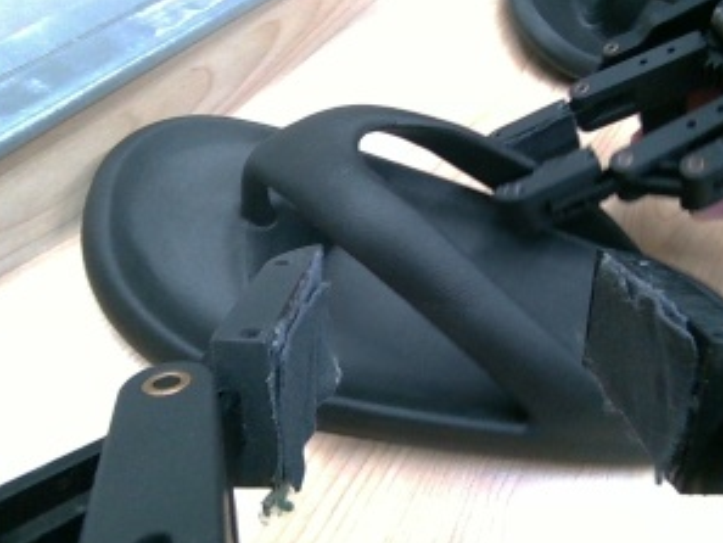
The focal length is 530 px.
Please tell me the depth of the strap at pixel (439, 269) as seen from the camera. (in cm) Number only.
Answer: 16.4
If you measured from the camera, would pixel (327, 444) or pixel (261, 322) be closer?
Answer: pixel (261, 322)
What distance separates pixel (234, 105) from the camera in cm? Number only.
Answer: 24.4
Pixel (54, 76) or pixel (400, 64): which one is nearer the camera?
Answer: pixel (54, 76)
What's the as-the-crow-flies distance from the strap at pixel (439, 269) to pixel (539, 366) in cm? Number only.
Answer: 4.7
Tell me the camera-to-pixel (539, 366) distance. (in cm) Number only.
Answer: 17.0
